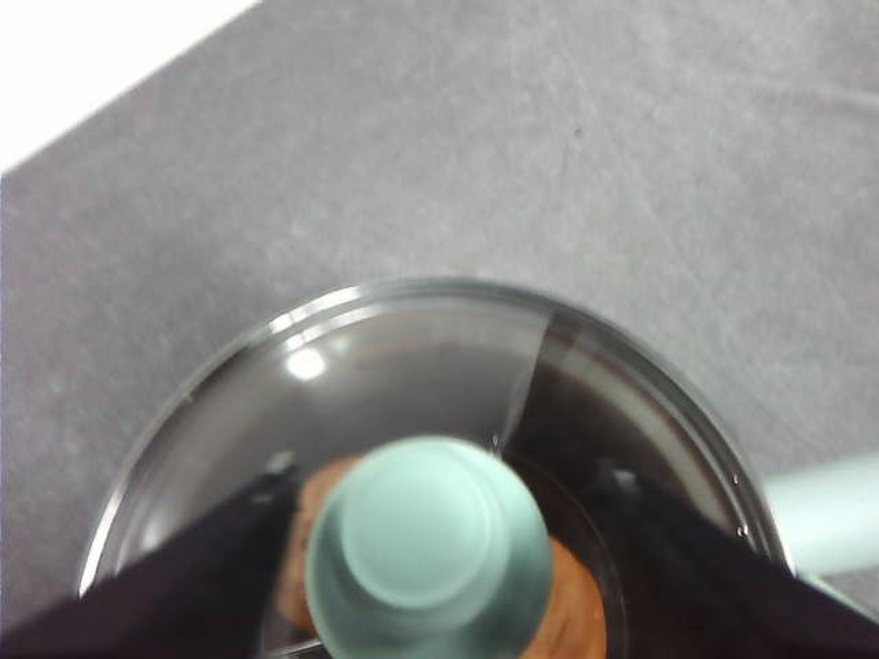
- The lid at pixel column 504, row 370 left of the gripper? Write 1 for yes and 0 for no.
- 0
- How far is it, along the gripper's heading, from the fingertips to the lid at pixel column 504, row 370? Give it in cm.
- approx. 6 cm
